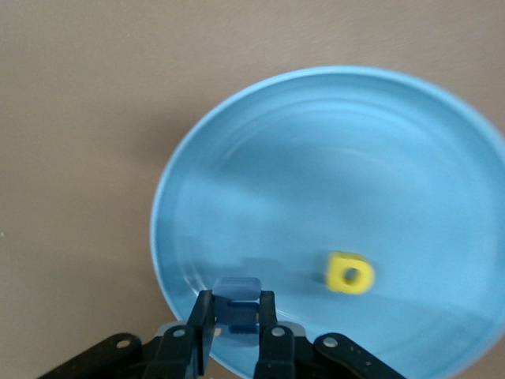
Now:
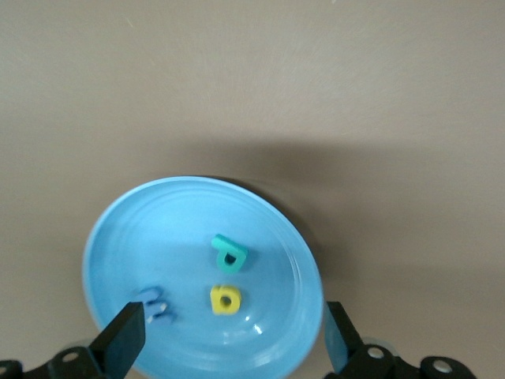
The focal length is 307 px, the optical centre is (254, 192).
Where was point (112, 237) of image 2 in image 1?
[204, 152]
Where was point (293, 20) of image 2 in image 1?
out of view
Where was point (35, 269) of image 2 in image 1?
[61, 186]
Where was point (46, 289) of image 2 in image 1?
[71, 217]
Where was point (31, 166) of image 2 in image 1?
[83, 21]
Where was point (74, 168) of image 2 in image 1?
[155, 36]
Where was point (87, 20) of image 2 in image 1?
out of view
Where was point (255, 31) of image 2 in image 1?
out of view
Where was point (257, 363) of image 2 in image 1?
hidden
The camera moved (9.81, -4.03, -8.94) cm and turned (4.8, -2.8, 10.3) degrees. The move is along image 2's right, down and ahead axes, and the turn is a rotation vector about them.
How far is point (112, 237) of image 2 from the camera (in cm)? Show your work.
Same point in image 1: (204, 152)
Lens distortion: small
With the camera's turn undone = (204, 152) rotated by (-4.8, 2.8, -10.3) degrees = (216, 186)
Parallax in x = 216 - 112 = 104 px
Pixels from centre = 216 - 254 = -38 px
Depth = (focal length × move right - pixels from centre × move ahead) / parallax = (307 × 9.81 - (-38) × (-8.94)) / 104 = (3011.67 - 339.72) / 104 = 2671.95 / 104 = 25.7 cm
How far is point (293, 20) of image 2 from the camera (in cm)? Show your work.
Same point in image 1: out of view, so can't triangulate
Depth ≈ 21.6 cm
